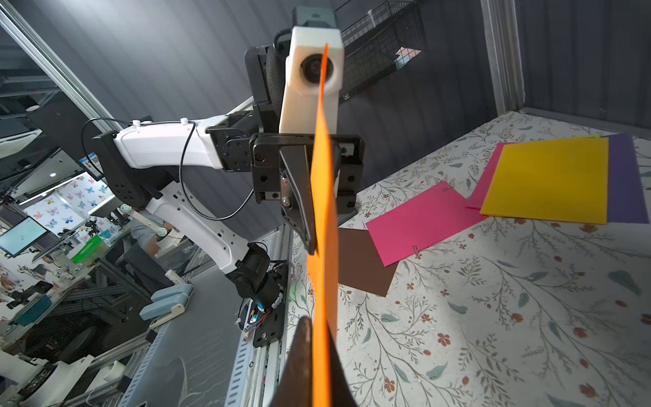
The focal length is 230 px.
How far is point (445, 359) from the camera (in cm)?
30.0
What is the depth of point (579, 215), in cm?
34.1
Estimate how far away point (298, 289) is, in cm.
54.4
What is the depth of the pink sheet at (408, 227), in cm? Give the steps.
Physical span ≈ 20.8 cm
Edge pixels: (375, 244), (465, 199)
Span in pixels = √((465 − 375)² + (244 − 199)²) = 101 px
Distance = focal length × physical span ÷ span in pixels = 230 × 20.8 ÷ 101 = 47.4 cm
